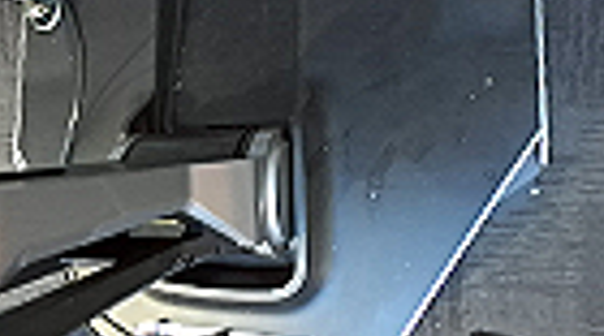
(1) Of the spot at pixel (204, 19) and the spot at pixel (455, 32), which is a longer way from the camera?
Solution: spot at pixel (204, 19)
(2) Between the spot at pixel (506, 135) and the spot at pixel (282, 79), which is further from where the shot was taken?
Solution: spot at pixel (282, 79)
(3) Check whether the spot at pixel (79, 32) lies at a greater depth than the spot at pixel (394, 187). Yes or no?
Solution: yes
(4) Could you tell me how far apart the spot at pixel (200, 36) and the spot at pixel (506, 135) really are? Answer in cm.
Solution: 38.5
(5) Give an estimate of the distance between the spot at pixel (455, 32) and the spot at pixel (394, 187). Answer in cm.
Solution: 16.8
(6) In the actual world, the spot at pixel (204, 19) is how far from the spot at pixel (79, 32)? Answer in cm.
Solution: 17.4
